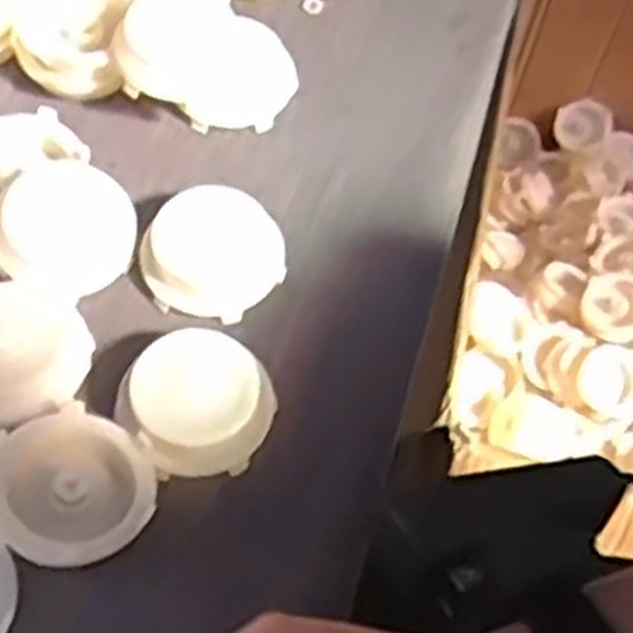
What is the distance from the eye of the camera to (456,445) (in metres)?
0.720

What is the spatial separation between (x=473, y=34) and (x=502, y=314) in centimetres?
42.4

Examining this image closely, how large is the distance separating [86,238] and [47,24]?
0.103 m

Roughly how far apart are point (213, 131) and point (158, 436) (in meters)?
0.147

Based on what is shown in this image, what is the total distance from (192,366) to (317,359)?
54mm

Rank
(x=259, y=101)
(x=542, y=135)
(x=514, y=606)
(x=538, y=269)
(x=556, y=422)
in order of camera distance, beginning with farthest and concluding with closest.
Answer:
(x=542, y=135)
(x=538, y=269)
(x=556, y=422)
(x=259, y=101)
(x=514, y=606)

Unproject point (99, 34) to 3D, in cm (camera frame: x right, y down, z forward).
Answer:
(-9.2, -11.9, 44.8)

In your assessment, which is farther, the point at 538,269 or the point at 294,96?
the point at 538,269

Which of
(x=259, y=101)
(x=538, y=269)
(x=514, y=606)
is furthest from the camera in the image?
(x=538, y=269)

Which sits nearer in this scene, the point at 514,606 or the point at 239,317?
the point at 514,606

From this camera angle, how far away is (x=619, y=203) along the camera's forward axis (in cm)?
101.7

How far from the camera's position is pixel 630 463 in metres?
0.857

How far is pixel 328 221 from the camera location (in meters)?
0.430

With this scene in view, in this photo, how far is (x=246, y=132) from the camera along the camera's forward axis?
0.453 metres

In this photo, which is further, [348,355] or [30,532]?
[348,355]

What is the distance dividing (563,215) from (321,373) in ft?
2.079

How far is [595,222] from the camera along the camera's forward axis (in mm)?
990

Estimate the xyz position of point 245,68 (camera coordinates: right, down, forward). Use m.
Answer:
(-0.030, -0.105, 0.453)

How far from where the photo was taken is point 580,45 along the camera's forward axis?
3.493 ft

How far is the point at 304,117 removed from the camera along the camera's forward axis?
463 mm

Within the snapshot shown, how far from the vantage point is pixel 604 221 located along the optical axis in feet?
3.296

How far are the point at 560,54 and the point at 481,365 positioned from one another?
1.255ft

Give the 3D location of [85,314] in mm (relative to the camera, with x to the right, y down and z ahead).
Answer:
(-87, -1, 401)
